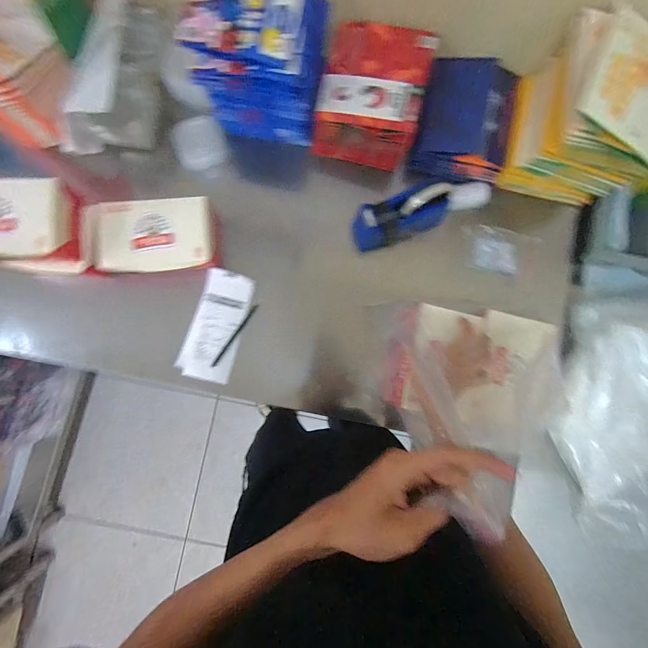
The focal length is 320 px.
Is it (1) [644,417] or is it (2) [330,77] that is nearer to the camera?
(2) [330,77]

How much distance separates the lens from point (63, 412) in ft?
3.872

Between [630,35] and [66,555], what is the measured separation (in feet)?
6.957

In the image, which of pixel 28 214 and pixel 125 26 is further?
pixel 125 26

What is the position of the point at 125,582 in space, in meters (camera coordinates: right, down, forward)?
(-0.788, 1.028, 1.273)

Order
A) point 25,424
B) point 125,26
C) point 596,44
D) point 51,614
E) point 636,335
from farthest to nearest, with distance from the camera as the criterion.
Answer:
point 51,614 > point 25,424 > point 636,335 > point 125,26 > point 596,44

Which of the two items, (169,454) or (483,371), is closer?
(483,371)

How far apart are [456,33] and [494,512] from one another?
703 mm

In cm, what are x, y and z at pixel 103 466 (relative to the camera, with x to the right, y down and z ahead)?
(-90.5, 58.3, 131.3)

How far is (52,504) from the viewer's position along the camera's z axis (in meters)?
1.219

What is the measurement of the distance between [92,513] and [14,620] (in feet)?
1.170

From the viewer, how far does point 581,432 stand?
1.927 feet

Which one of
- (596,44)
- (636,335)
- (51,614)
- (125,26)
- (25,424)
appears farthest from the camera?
(51,614)

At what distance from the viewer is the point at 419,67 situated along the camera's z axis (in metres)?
0.515

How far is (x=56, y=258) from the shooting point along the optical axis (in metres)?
0.488

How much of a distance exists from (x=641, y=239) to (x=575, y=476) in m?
0.478

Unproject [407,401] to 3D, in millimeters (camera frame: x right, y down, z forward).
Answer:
(132, 123, 510)

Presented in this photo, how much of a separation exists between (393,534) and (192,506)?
1.400m

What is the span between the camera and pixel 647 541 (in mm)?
546

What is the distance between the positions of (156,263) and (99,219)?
0.364ft

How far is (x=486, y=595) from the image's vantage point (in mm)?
319

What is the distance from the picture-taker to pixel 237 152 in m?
0.639

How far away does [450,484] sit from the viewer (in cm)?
25.0
